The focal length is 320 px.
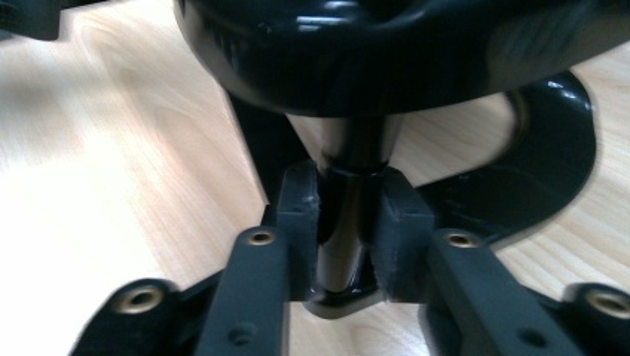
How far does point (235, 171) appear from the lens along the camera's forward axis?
0.572 feet

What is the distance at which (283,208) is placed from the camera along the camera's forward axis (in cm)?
7.7

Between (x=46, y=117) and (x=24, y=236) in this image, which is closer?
(x=24, y=236)

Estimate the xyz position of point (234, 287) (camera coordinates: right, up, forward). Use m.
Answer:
(-0.014, -0.019, 0.057)

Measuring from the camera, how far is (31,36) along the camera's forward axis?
0.15 meters

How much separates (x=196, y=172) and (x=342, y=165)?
11.9 centimetres

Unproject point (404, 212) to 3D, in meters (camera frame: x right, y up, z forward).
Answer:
(0.021, -0.008, 0.074)

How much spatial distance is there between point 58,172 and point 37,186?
1.1cm

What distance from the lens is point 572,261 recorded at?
0.469 ft

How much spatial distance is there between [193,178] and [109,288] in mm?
63

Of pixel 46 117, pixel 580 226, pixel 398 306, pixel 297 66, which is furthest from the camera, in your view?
pixel 46 117

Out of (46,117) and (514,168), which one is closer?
(514,168)

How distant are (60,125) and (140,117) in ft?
0.15

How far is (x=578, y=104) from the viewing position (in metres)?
0.21

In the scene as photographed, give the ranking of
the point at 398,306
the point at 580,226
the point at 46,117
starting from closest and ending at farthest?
the point at 398,306 → the point at 580,226 → the point at 46,117

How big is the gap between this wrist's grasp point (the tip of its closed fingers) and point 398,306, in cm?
5.3

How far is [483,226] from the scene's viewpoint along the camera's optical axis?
0.14 meters

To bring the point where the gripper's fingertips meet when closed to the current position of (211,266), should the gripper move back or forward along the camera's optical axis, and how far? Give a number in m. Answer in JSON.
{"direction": "forward", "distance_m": 0.025}

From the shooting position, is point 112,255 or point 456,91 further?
point 112,255

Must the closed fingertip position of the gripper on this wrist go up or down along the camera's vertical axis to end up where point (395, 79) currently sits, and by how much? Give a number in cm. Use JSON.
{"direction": "up", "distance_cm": 2.1}

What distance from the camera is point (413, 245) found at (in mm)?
75

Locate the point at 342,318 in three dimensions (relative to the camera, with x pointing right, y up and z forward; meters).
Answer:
(0.011, -0.054, 0.125)

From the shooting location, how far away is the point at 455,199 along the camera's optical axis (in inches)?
6.04

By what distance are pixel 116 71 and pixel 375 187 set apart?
240 mm

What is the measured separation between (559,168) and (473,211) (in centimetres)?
6.6

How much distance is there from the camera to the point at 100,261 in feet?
0.45

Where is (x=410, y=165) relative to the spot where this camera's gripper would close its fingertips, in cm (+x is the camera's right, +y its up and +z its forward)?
(4.5, 1.3, 6.8)
